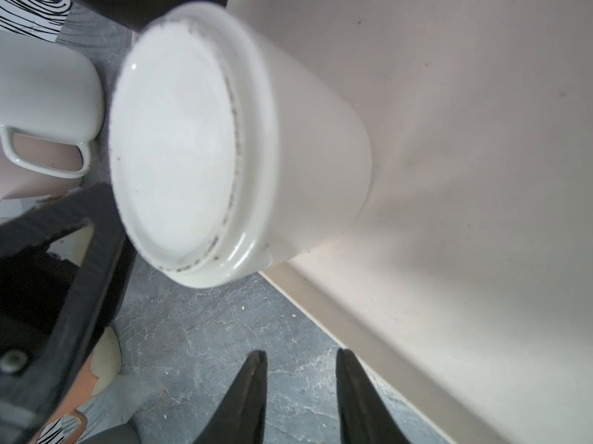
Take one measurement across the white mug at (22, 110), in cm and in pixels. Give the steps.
Actual size ≈ 11.2 cm
Opposite edges: (10, 160), (41, 40)
Size in the image = √((41 − 10)² + (160 − 40)²) = 124 px
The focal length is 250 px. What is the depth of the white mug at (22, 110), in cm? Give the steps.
Distance from the camera = focal length × actual size ÷ size in the image = 250 × 11.2 ÷ 124 = 22.6 cm
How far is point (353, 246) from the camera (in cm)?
13.1
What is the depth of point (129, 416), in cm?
32.5
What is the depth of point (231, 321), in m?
0.195
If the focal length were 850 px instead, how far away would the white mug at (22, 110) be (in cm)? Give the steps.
Distance from the camera = focal length × actual size ÷ size in the image = 850 × 11.2 ÷ 124 = 76.8 cm
